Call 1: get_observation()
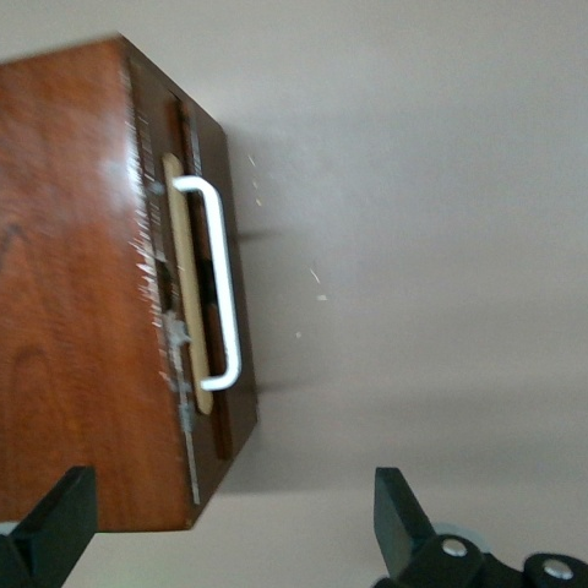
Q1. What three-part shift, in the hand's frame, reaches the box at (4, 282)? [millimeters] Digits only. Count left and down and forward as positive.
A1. 179, -59, 183

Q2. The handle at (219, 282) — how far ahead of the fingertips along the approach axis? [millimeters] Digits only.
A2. 206

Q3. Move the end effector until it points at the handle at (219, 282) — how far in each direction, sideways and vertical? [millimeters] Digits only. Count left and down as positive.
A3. 25, -57

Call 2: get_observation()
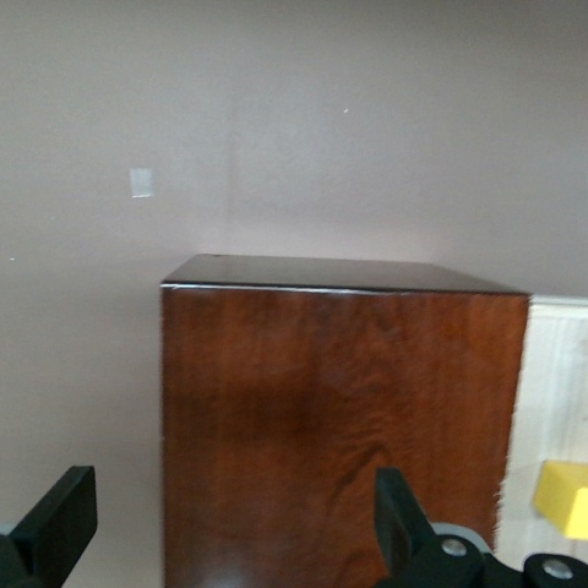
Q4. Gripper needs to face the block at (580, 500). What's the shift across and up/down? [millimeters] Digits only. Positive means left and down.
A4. -285, 136

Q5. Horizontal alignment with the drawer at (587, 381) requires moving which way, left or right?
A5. right

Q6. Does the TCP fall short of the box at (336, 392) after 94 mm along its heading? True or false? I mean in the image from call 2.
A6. true

